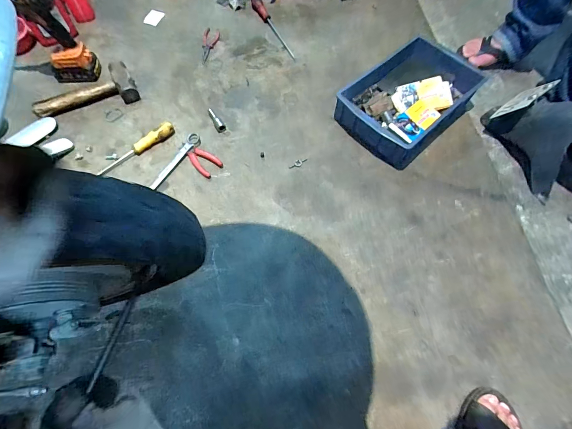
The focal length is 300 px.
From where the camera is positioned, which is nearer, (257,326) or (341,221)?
(257,326)

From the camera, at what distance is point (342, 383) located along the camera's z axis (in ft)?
1.88

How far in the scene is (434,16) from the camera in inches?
44.67

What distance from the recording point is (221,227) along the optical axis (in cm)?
69.7

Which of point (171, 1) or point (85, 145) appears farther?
point (171, 1)

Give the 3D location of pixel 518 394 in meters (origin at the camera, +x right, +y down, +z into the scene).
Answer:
(0.445, 0.344, 0.581)

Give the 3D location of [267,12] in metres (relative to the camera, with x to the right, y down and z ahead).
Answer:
(-0.064, -0.692, 1.036)

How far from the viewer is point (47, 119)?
798 millimetres

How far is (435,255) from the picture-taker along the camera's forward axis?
698 millimetres

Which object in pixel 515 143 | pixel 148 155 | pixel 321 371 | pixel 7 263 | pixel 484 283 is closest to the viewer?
pixel 7 263

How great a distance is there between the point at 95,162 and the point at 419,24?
1.14 metres

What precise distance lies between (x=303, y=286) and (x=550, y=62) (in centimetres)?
111.8

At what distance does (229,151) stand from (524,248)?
0.76m

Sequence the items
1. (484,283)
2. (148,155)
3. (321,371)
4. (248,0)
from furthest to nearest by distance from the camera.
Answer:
1. (248,0)
2. (148,155)
3. (484,283)
4. (321,371)

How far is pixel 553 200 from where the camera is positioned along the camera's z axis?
0.81 meters

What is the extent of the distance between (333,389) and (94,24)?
4.187 feet

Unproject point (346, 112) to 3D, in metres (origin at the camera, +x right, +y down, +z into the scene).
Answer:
(0.160, -0.270, 0.800)

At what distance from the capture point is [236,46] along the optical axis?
0.98 metres

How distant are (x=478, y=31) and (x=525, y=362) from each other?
1115 mm

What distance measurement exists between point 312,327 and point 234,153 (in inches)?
18.37

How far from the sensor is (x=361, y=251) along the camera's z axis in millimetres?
687

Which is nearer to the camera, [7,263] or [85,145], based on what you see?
[7,263]

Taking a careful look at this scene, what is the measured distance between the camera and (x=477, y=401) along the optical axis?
0.55 m
